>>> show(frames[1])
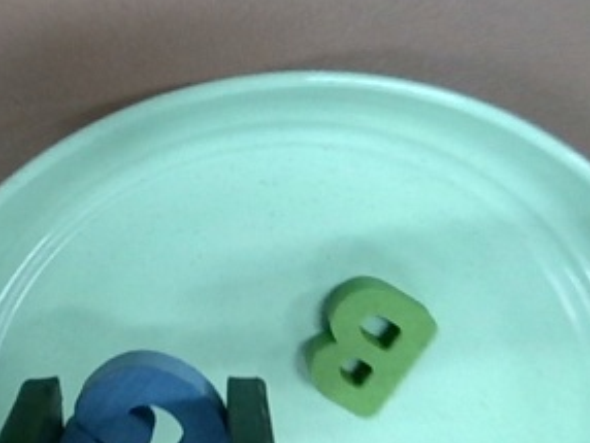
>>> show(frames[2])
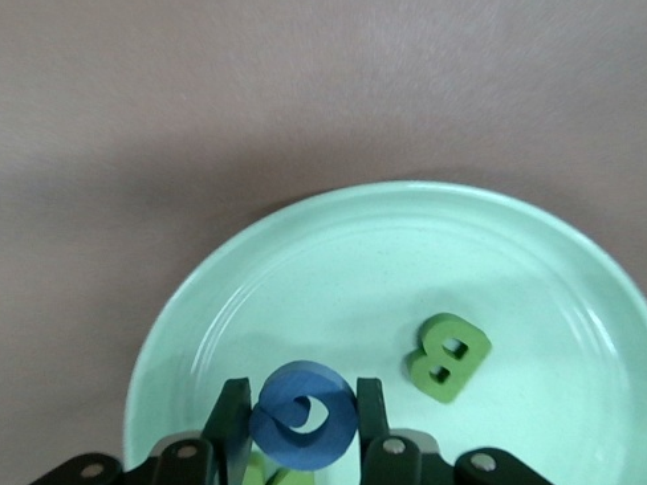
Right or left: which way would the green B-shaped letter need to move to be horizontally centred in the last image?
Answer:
Left
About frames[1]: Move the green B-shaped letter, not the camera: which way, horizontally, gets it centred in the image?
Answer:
Left
